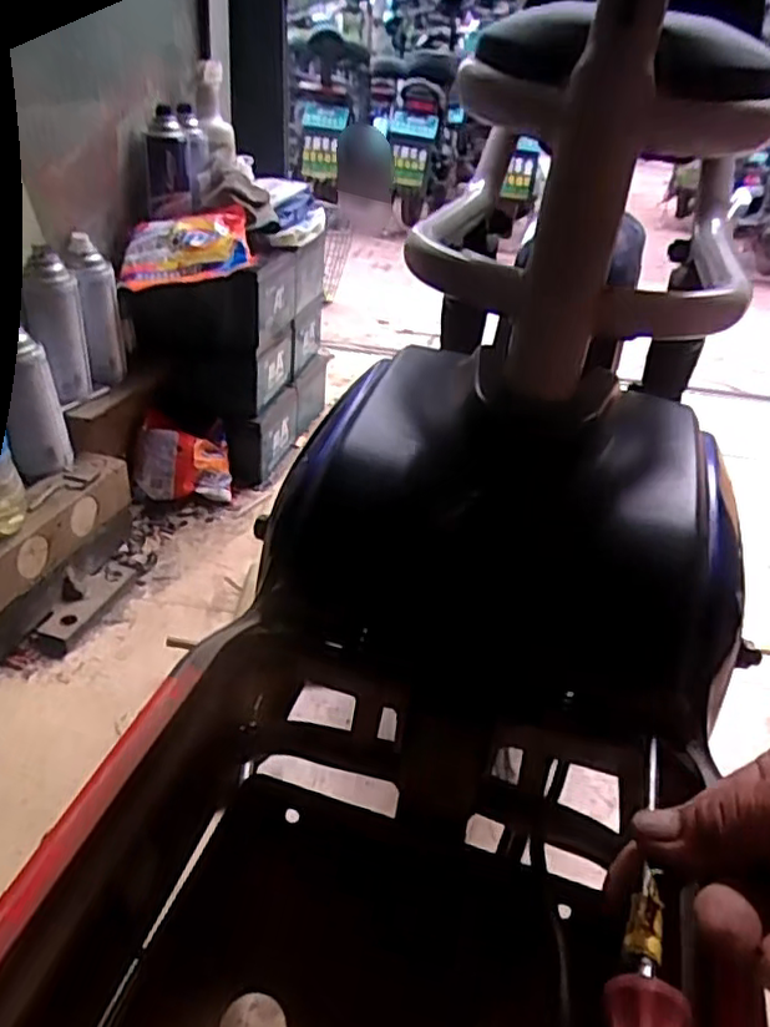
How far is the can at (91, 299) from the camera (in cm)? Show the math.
Edges: (80, 231), (117, 384)
Actual size ~ 18.5 cm
Apparent size = sqrt((117 - 80)**2 + (384 - 231)**2) = 157 px
Focal length ~ 740 px
Distance from the camera = focal length * actual size / apparent size = 740 * 18.5 / 157 = 87.2 cm
